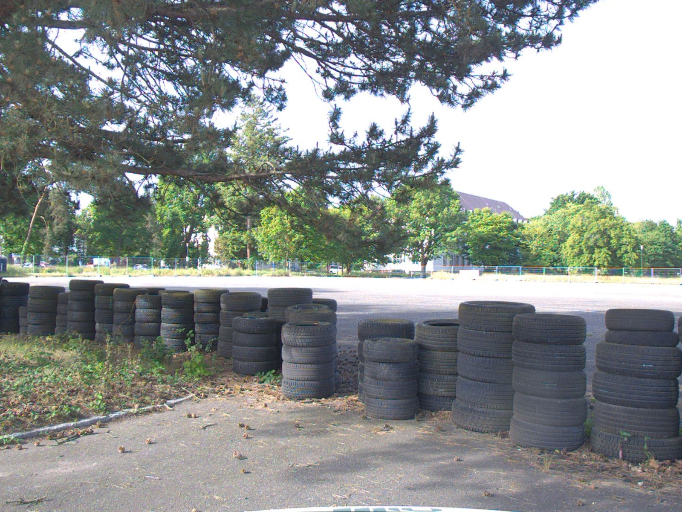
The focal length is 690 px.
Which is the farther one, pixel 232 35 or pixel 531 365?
pixel 531 365

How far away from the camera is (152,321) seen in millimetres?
11906

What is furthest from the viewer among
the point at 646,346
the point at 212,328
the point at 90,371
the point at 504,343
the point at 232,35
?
the point at 212,328

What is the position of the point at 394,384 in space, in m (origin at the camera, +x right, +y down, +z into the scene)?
(0.54, 1.23, 6.93)

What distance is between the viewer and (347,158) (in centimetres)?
1065

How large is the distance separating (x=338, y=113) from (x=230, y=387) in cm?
425

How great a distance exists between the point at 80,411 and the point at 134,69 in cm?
338

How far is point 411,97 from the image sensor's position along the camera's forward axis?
976cm

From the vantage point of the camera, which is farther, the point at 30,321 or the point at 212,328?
the point at 30,321

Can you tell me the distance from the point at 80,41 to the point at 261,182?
24.7 feet

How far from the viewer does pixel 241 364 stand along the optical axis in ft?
30.6

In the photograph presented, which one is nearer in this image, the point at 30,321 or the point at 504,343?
the point at 504,343

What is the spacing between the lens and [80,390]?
714 cm

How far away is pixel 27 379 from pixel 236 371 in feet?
9.69

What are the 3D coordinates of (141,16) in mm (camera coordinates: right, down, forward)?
(-966, -1104, 3347)

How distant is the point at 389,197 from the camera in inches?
401

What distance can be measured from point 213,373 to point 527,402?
15.1 feet

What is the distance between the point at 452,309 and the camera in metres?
23.3

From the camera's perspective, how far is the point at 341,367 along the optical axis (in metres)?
9.51

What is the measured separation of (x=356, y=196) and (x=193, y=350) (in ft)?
11.8

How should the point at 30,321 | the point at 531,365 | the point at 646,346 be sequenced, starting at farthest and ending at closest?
the point at 30,321 → the point at 531,365 → the point at 646,346

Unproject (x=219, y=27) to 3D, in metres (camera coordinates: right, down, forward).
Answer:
(-0.67, -1.19, 3.77)

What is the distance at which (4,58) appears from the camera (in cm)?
528
